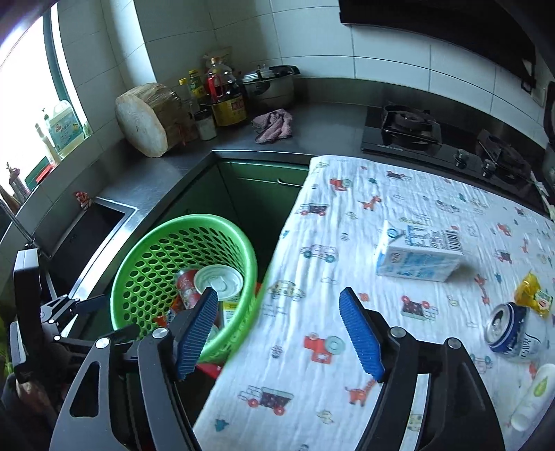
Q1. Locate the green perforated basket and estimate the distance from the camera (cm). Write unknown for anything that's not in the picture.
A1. (146, 264), 36.1cm

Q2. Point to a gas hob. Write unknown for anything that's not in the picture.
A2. (406, 132)

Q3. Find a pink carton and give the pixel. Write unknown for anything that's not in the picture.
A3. unknown

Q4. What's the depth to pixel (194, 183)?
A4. Looks like 58.0cm.

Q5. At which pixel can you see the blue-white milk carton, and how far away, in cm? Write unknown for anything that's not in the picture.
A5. (418, 257), 20.3cm

